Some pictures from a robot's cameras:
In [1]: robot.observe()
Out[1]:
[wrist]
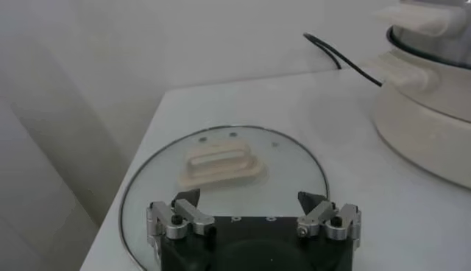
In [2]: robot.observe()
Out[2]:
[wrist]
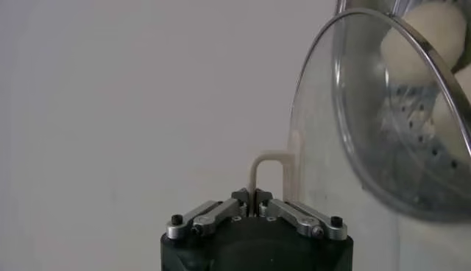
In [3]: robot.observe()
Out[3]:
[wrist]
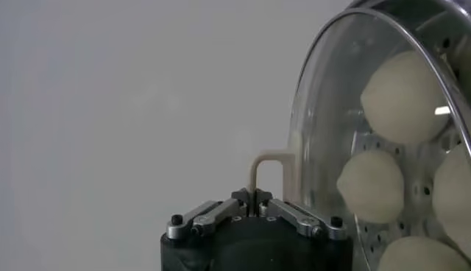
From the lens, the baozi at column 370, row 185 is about 23.2cm away.
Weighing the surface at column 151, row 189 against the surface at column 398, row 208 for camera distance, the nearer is the surface at column 398, row 208.
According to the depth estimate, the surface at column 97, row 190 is 53.0cm from the camera.
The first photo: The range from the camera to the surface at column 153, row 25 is 54.5cm.
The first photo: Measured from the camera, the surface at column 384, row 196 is 30.1cm away.
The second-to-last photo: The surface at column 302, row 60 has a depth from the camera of 48.7cm.
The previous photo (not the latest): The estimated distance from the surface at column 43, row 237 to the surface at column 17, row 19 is 48.5cm.
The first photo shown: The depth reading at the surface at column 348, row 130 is 41.3cm.
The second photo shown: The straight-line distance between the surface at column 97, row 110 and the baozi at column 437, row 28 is 57.0cm.
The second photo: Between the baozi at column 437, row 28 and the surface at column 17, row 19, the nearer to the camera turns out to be the baozi at column 437, row 28.
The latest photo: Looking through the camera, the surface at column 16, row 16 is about 54.3cm away.
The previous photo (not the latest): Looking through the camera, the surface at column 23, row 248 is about 56.3cm away.
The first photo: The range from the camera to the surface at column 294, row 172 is 34.5cm.
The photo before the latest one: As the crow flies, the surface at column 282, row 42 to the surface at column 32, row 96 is 55.4cm.
